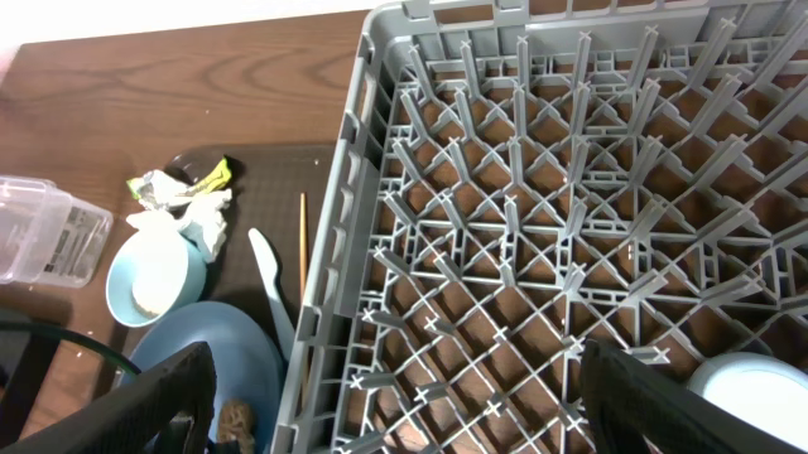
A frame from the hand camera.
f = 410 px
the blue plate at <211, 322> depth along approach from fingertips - 11.3 inches
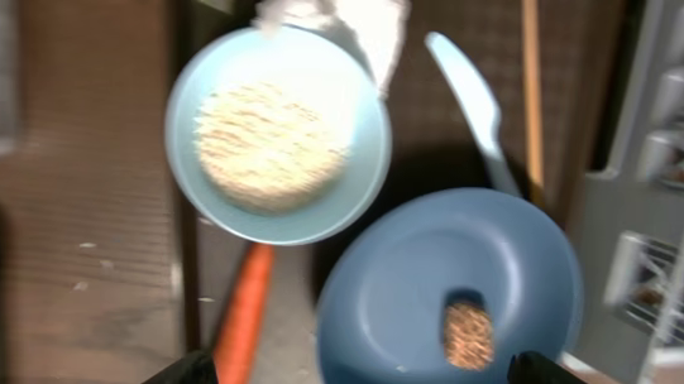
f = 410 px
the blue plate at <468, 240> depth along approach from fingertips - 8.2 inches
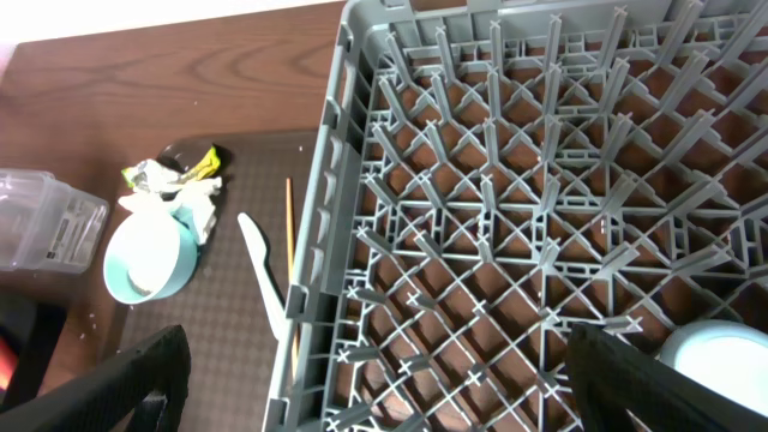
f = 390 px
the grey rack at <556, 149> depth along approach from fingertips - 11.3 inches
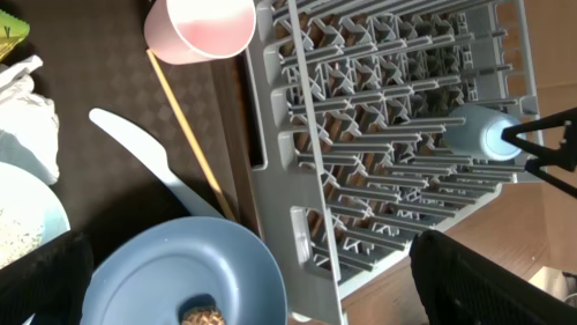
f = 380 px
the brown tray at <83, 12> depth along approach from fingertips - 9.5 inches
